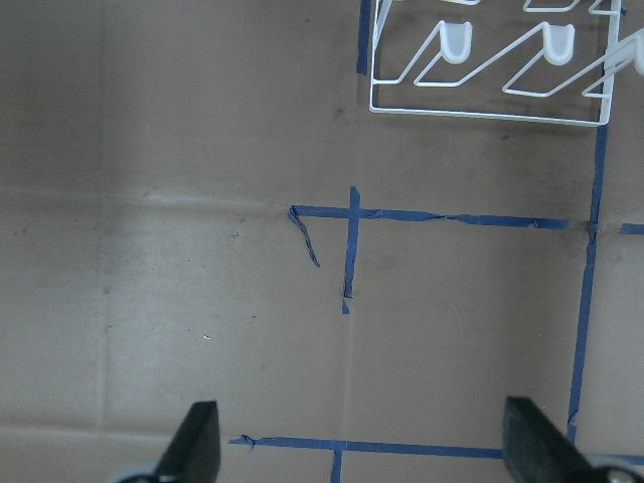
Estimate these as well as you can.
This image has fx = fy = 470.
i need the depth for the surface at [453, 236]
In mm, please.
Roughly 463 mm.
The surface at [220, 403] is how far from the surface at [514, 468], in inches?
roughly 15.5 in
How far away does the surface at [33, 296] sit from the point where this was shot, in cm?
I'd say 47.1 cm.
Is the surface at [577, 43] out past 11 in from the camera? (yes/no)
Yes.
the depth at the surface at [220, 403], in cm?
47.9 cm from the camera.
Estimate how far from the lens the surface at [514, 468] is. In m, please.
Depth: 0.138 m.
